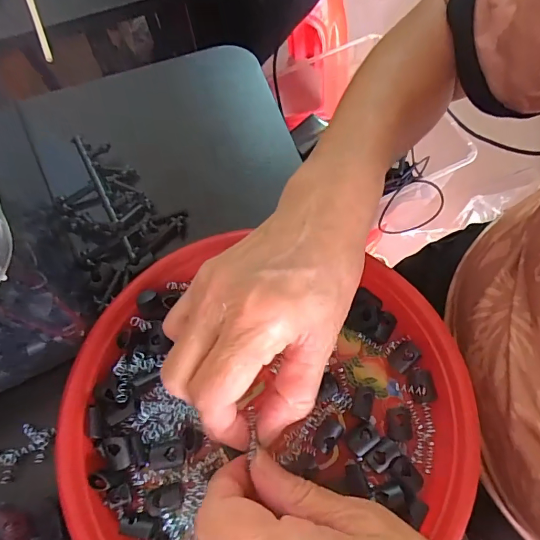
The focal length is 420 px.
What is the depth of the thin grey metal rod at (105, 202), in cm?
31.7
